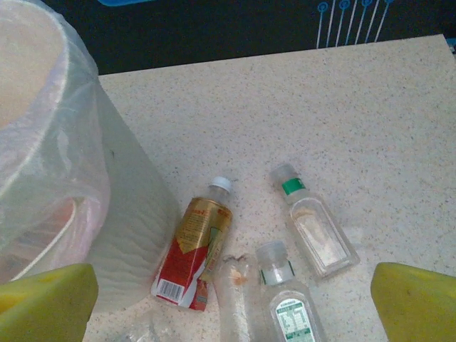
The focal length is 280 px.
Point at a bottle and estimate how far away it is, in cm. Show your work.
Pixel: (328, 251)
Edge pixels: (275, 169), (340, 270)
Apparent size = sqrt((340 - 275)**2 + (270 - 169)**2) = 120 px
Actual size ~ 15.4 cm
Distance from the camera = focal length * actual size / apparent size = 280 * 15.4 / 120 = 35.9 cm
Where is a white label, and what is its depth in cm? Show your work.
Pixel: (290, 311)
Edge pixels: (281, 327), (308, 318)
Apparent size = sqrt((308 - 281)**2 + (327 - 318)**2) = 28 px
Actual size ~ 3.1 cm
Distance from the camera = focal length * actual size / apparent size = 280 * 3.1 / 28 = 31.0 cm
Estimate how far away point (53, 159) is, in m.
0.151
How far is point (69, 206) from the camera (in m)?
0.175
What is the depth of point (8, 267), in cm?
16.7
